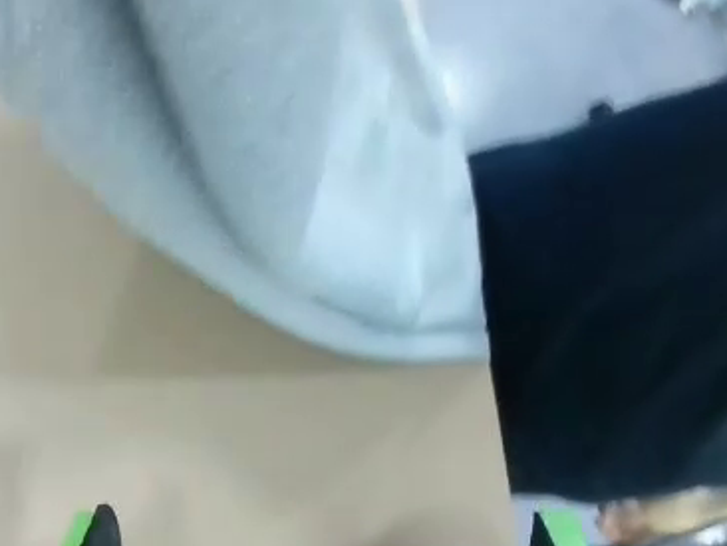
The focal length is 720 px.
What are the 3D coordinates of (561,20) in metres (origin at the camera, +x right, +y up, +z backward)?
(0.694, 0.889, -2.364)

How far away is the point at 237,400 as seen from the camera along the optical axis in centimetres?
42.7

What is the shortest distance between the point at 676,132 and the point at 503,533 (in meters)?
0.33

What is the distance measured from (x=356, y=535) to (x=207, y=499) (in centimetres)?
10.9

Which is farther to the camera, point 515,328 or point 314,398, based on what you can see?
point 515,328

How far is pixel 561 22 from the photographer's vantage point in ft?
7.75

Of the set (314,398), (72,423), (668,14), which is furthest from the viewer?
(668,14)

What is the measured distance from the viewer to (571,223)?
1.780 ft

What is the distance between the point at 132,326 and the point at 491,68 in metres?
1.85

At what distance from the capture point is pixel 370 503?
1.516ft

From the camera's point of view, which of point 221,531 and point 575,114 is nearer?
point 221,531

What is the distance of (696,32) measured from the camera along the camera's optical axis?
3052 mm

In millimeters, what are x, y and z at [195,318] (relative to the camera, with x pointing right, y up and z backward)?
(-101, -27, -423)

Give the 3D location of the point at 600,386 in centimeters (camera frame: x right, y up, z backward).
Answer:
(18.2, -8.4, -52.6)

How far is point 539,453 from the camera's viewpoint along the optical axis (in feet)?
1.98

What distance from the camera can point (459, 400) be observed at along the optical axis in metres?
0.53

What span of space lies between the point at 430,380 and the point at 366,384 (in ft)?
0.19

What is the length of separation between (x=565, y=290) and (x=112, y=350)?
33.3 centimetres

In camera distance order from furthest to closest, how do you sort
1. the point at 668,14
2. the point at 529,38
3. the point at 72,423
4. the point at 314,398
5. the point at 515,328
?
the point at 668,14
the point at 529,38
the point at 515,328
the point at 314,398
the point at 72,423

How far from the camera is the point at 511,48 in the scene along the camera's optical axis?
7.047 feet

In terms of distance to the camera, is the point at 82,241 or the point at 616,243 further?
the point at 616,243

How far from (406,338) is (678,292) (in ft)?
0.64

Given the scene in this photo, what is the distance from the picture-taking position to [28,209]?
37.8 cm
